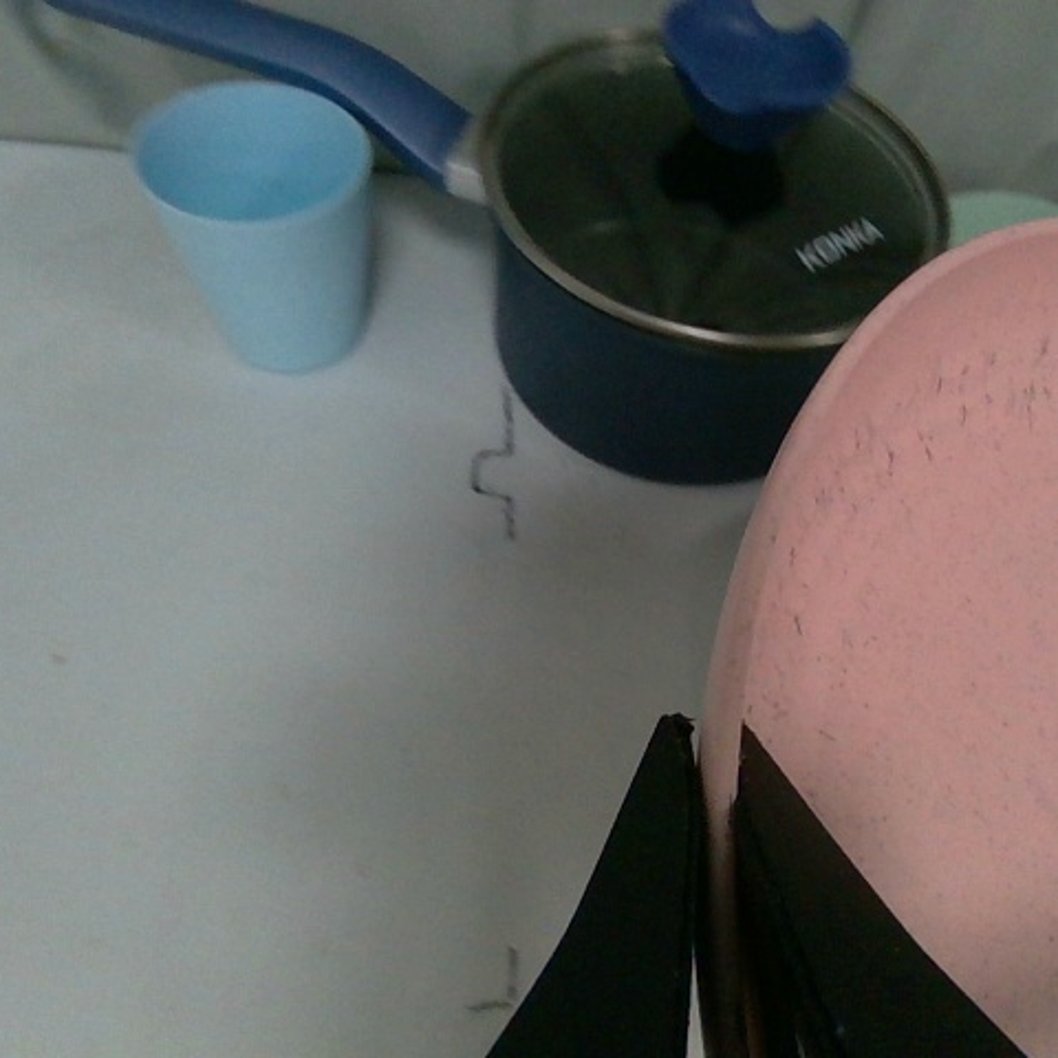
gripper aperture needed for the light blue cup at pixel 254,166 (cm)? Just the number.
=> 7.0
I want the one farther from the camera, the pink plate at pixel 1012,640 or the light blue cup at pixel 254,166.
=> light blue cup
